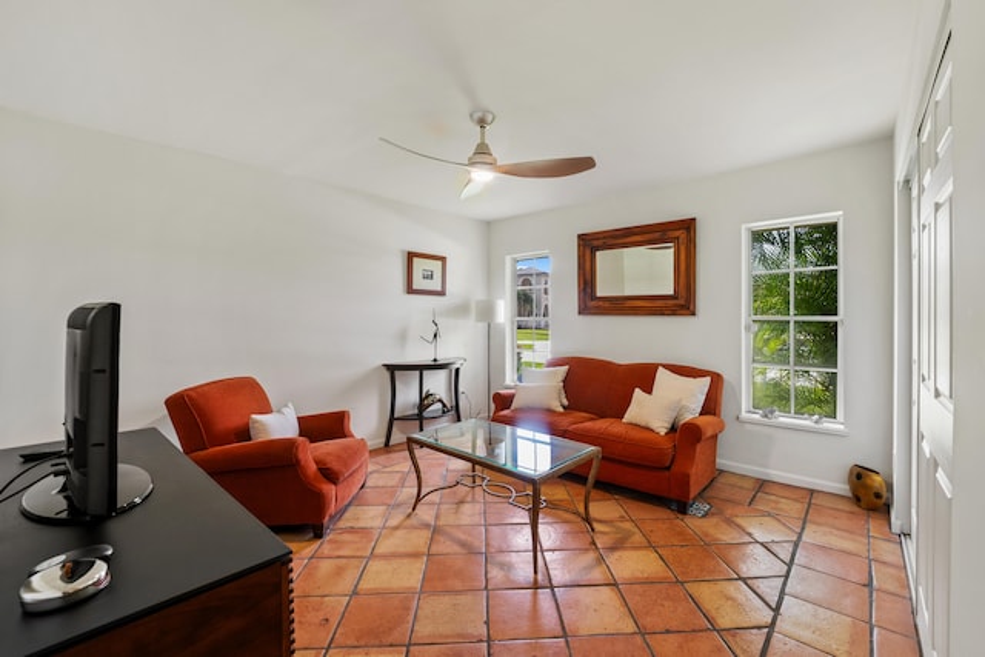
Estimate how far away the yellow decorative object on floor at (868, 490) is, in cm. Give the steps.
Opposite edges: (868, 467), (868, 510)
Actual size ≈ 27.6 cm
Apparent size = 510 − 467 = 43 px
Focal length ≈ 440 px
Depth = focal length × actual size ÷ apparent size = 440 × 27.6 ÷ 43 = 282.4 cm
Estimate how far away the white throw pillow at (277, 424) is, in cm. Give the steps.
Opposite edges: (248, 422), (298, 422)
Actual size ≈ 31.0 cm
Apparent size = 298 − 248 = 50 px
Depth = focal length × actual size ÷ apparent size = 440 × 31.0 ÷ 50 = 272.8 cm
